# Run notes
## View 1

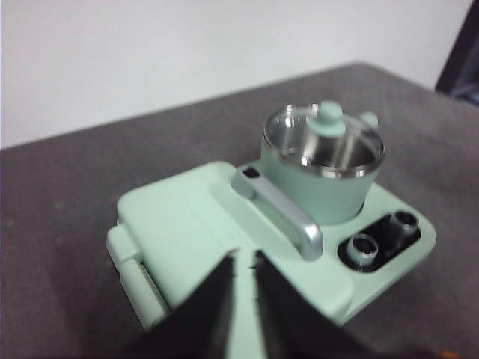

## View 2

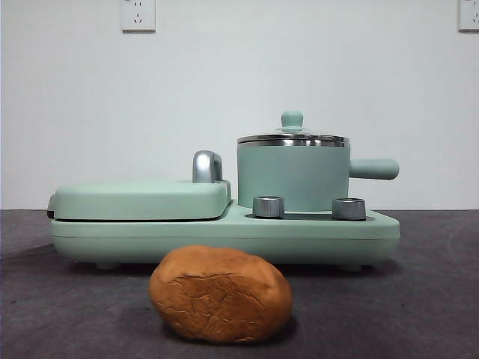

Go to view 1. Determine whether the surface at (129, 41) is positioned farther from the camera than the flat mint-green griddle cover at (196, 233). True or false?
True.
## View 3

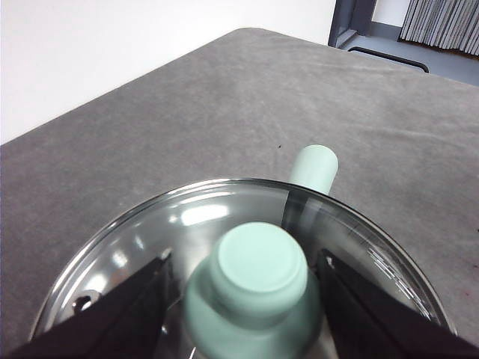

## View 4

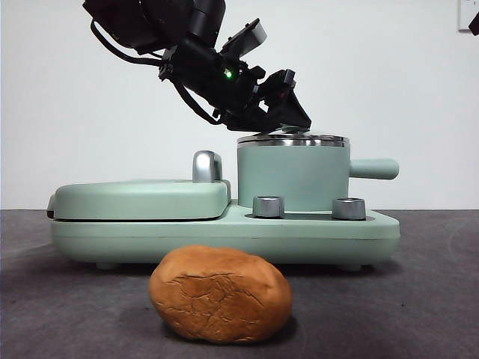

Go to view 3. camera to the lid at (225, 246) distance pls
About 10.9cm.
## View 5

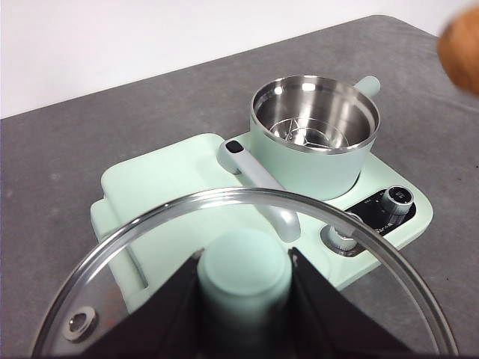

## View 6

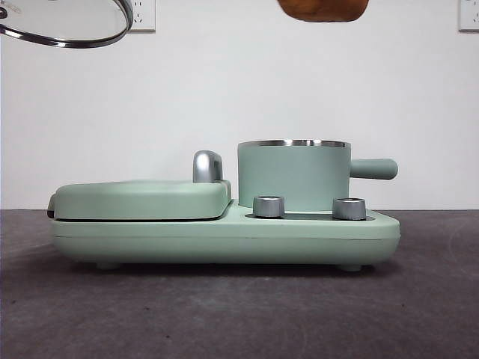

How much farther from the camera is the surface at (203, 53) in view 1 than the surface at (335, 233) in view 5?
36.3cm.
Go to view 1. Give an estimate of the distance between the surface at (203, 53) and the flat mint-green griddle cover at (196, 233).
About 49.7cm.
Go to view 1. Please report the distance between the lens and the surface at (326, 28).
About 91.6cm.
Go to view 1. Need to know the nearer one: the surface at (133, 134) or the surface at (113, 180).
The surface at (113, 180).
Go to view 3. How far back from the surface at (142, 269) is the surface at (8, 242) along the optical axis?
About 21.6cm.
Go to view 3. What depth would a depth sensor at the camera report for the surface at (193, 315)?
About 11.0cm.
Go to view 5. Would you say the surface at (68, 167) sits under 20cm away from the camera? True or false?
False.
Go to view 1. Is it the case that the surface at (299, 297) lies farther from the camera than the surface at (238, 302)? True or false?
False.
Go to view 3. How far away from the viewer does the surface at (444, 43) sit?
About 272.2cm.
